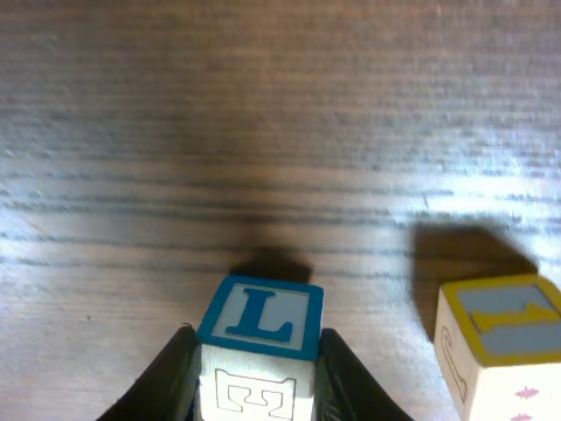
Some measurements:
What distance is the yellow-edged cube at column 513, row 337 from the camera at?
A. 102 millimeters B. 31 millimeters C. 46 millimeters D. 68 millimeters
A
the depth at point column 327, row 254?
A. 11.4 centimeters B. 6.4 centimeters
A
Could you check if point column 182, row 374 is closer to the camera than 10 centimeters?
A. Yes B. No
A
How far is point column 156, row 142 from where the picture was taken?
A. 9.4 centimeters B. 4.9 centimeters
A
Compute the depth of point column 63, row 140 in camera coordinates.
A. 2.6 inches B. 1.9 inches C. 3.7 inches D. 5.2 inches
C
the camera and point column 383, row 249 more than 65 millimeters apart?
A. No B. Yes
B
